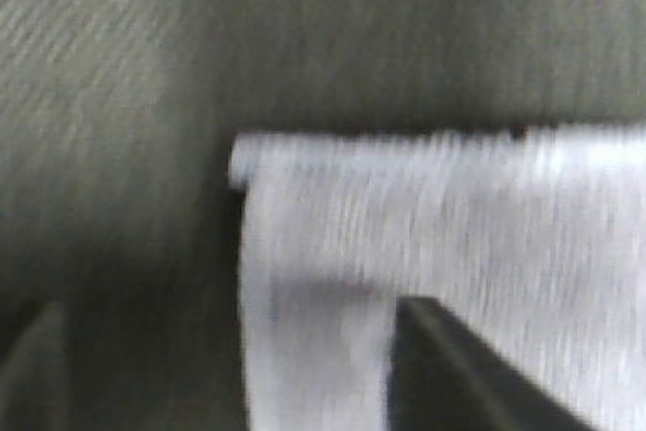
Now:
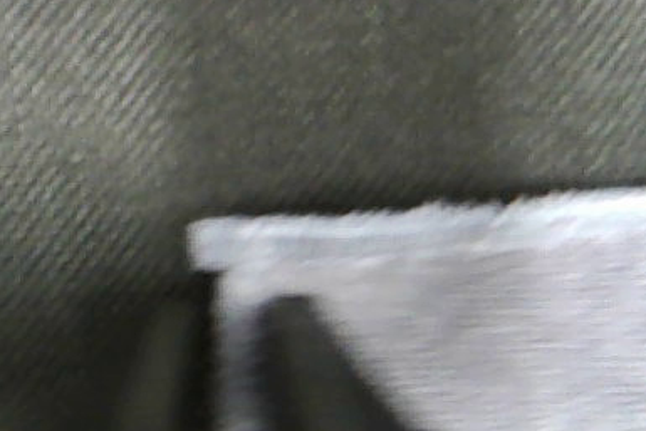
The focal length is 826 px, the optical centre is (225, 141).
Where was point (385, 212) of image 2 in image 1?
moved
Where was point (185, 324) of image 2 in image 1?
on the gripper
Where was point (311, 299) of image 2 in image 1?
moved
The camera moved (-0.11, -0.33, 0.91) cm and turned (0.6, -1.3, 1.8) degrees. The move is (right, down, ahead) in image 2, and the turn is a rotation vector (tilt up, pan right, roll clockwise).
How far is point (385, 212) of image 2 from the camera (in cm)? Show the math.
Match in image 1: it moved, so can't triangulate
Depth ≈ 11.9 cm
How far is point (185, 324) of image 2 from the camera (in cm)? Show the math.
Match in image 1: it moves with the camera, so can't triangulate
Depth ≈ 10.6 cm
